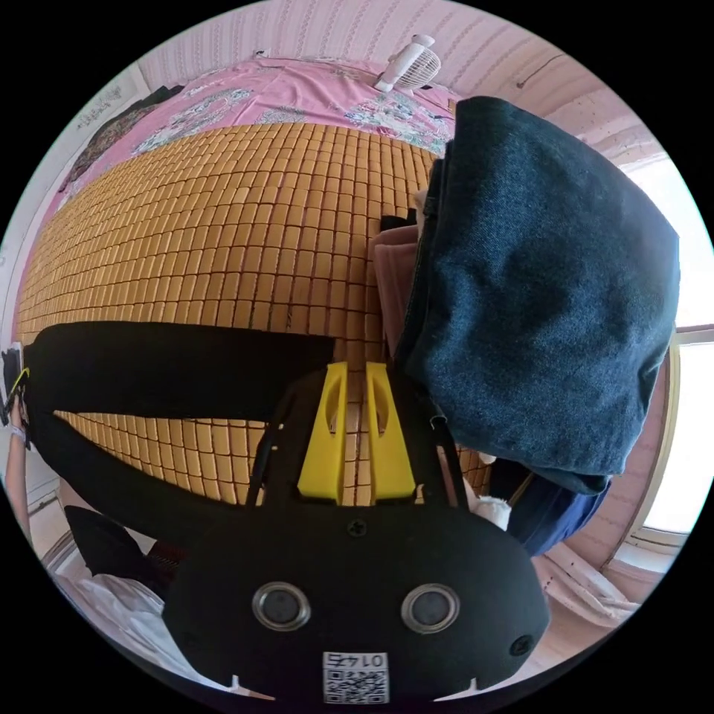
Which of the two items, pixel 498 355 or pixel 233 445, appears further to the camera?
pixel 233 445

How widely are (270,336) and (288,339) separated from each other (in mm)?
22

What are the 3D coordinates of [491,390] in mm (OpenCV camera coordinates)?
(77, 15, 105)

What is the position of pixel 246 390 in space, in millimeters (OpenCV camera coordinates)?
(-127, 29, 216)

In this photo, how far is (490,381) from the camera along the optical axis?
4.14 inches

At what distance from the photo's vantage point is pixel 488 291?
9.5cm

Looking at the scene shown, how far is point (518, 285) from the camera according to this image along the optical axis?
86 millimetres

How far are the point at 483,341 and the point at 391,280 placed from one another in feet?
0.34

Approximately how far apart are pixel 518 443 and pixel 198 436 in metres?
0.31

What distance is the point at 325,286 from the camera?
0.24 m

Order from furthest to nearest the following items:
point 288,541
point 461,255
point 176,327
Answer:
point 176,327
point 461,255
point 288,541

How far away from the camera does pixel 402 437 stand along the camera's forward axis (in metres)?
0.07

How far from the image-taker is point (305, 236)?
0.24 metres

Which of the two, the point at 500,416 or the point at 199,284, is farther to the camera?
the point at 199,284

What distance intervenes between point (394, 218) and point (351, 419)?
11.20 inches

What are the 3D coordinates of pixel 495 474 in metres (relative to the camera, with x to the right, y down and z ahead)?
(0.235, 0.187, 0.281)

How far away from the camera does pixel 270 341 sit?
22.5cm

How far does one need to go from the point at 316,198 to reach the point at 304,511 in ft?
1.14

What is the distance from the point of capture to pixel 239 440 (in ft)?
0.70

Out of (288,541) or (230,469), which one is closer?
(288,541)

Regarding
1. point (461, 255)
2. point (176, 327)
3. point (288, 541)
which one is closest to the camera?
point (288, 541)

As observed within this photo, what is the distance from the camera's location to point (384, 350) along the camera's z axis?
253mm

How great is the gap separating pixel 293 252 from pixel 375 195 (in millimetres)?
168
